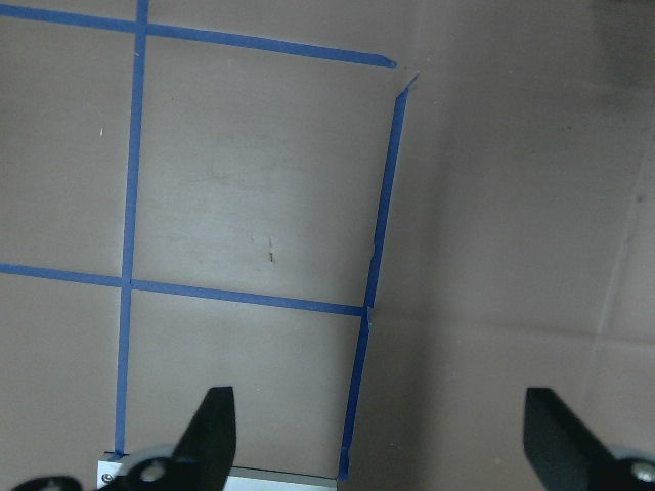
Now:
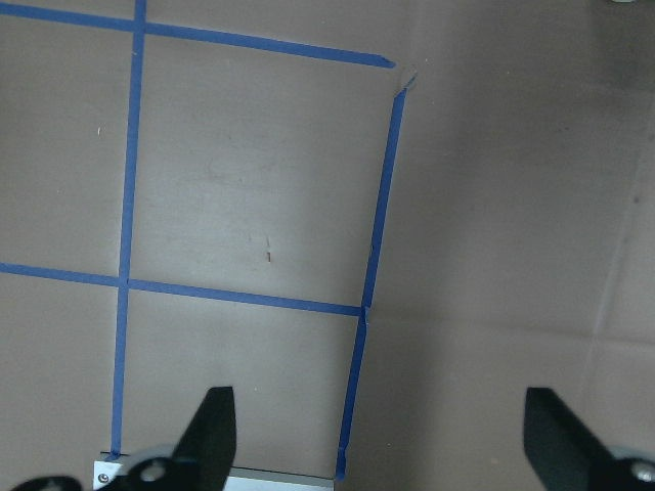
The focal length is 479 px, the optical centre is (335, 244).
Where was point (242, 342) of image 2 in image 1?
[244, 342]
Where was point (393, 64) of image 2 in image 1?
[395, 64]
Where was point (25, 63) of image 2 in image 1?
[27, 65]
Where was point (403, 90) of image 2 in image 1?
[405, 90]
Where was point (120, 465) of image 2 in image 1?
[121, 465]
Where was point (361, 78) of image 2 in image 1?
[363, 78]
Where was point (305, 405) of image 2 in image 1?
[307, 405]
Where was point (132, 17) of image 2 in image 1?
[134, 19]
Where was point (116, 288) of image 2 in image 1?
[118, 289]
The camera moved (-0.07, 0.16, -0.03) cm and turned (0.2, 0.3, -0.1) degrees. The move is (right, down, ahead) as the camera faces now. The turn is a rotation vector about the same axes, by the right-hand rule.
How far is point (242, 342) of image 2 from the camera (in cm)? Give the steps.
In image 1: (244, 342)
Lens distortion: small
Corrected for the turn = (244, 342) rotated by (-0.2, -0.3, 0.1) degrees = (241, 344)
Disparity in y = 344 − 342 = 2 px, too small to triangulate
Depth by eye ≈ 47.9 cm
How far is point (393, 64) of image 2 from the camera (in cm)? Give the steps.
In image 1: (395, 64)
Lens distortion: small
Corrected for the turn = (395, 64) rotated by (-0.2, -0.3, 0.1) degrees = (393, 66)
Disparity in y = 66 − 64 = 2 px, too small to triangulate
Depth by eye ≈ 43.0 cm
